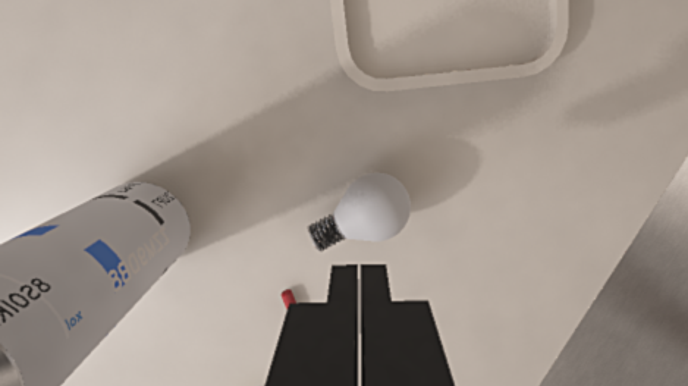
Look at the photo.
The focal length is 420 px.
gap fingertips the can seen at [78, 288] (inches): 3.9
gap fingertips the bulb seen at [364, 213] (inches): 1.8
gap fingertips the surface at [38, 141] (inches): 7.7
